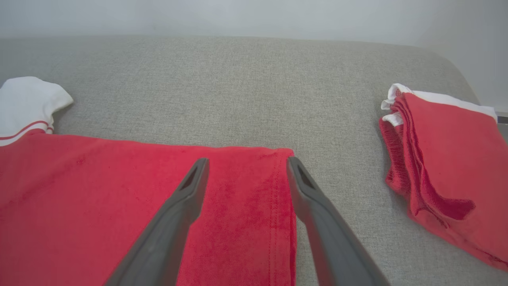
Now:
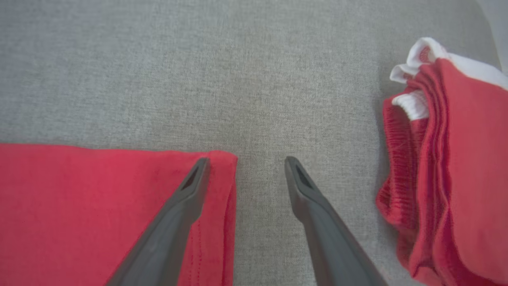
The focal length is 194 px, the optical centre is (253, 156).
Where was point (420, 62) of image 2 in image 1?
[394, 96]
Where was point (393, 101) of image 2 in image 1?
[383, 118]
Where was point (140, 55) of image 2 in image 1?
[236, 104]
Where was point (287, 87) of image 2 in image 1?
[318, 117]
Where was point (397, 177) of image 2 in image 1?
[395, 162]
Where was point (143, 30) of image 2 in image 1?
[236, 92]
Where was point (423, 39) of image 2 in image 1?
[394, 84]
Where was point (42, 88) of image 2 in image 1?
[184, 120]
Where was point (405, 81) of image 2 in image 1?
[389, 108]
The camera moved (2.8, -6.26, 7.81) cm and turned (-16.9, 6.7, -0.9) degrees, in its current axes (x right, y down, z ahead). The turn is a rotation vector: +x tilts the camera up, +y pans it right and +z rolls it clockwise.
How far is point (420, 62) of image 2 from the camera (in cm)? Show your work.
In image 1: (394, 96)
Lens distortion: too large to triangulate
Depth by eye: about 11.6 cm
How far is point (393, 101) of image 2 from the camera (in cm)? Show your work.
In image 1: (383, 118)
Lens distortion: small
With the camera's turn undone = (383, 118) rotated by (16.9, -6.7, 0.9) degrees = (365, 60)
Disparity in y = 60 - 101 = -41 px
Pixels from centre = 60 - 156 = -96 px
Depth = (focal length * move down - pixels from centre * move ahead) / disparity = (194 * (-6.26) - (-96) * 7.81) / (-41) = (-1214.44 - (-749.76)) / (-41) = -464.68 / (-41) = 11.3 cm
